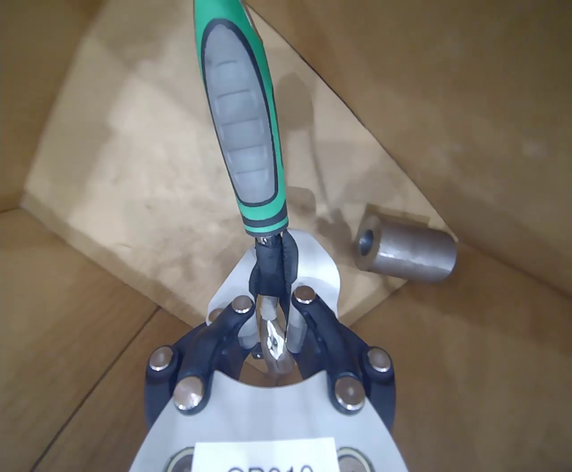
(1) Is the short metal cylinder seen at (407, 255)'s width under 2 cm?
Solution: Nope
